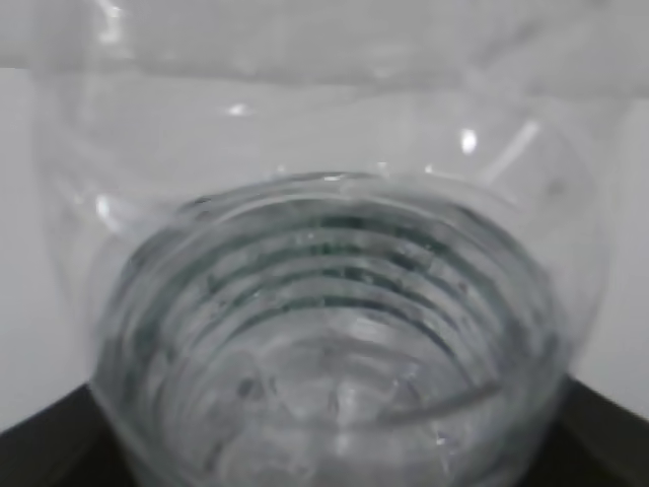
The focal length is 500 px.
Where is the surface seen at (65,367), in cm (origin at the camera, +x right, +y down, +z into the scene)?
(-8.4, 4.6, 16.1)

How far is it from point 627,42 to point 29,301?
38.5 cm

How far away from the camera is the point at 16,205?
0.235 metres

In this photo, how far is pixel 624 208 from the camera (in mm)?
224

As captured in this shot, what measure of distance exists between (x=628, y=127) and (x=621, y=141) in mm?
19

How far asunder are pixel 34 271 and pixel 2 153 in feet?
0.374

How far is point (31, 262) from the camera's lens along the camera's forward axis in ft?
0.665

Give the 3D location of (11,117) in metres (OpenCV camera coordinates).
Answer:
(-0.196, -0.067, 0.311)

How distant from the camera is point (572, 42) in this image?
0.346 meters

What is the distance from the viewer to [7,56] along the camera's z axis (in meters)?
0.409

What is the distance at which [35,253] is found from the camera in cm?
20.8

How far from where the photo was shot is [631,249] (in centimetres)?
20.3

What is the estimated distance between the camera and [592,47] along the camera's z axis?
0.346 m

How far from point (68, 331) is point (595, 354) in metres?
0.177

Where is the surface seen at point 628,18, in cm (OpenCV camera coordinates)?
(20.4, -14.0, 33.9)

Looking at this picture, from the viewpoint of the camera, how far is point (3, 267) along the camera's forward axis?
201mm

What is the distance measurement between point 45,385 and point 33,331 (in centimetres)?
2.6
